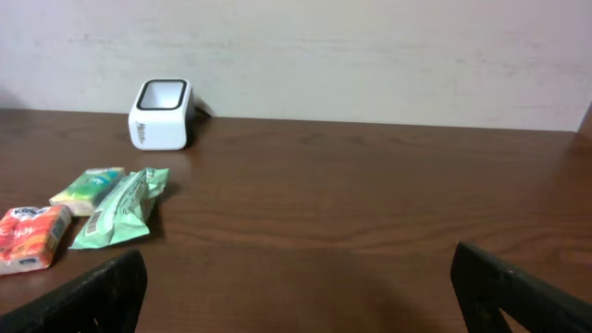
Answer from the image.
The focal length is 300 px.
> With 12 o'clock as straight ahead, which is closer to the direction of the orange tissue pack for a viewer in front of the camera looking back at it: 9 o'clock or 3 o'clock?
3 o'clock
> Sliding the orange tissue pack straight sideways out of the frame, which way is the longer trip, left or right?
right
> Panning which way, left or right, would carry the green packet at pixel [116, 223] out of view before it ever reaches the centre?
right
